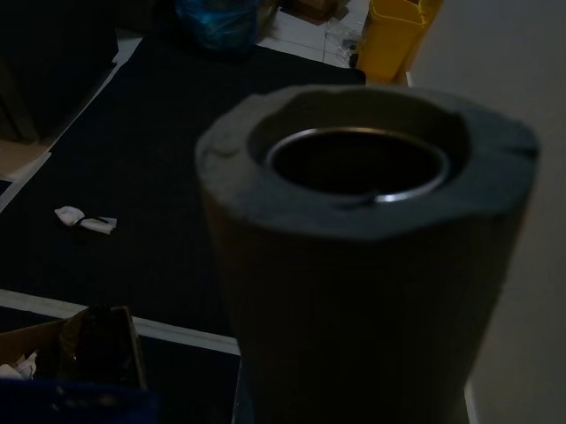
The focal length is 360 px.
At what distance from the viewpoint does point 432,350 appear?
79mm

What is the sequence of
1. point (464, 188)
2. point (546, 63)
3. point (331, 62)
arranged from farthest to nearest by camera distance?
point (331, 62) → point (546, 63) → point (464, 188)

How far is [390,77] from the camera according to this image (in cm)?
155.5

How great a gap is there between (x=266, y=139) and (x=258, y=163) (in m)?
0.01

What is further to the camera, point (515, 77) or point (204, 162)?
point (515, 77)

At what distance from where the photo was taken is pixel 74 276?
774 mm

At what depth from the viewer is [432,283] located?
6.8 centimetres

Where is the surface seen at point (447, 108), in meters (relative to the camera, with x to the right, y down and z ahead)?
(0.039, -0.025, 0.087)

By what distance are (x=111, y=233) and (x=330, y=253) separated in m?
0.89

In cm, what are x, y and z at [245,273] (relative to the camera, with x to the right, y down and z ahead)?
(-0.8, 1.3, 7.4)

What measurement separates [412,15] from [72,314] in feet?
5.17

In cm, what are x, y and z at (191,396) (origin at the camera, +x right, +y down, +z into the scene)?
(-17.3, 35.0, 67.8)

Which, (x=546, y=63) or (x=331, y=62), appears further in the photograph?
(x=331, y=62)

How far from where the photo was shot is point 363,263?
2.57 inches

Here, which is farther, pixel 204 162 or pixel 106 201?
pixel 106 201

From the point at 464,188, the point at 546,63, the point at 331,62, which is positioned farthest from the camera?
the point at 331,62

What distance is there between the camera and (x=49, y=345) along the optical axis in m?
0.58

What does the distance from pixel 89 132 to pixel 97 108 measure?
0.11 m

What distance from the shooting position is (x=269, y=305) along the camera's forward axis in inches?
2.97

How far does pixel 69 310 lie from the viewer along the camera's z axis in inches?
28.70

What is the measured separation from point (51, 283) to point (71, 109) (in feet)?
1.79

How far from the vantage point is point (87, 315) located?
19.98 inches
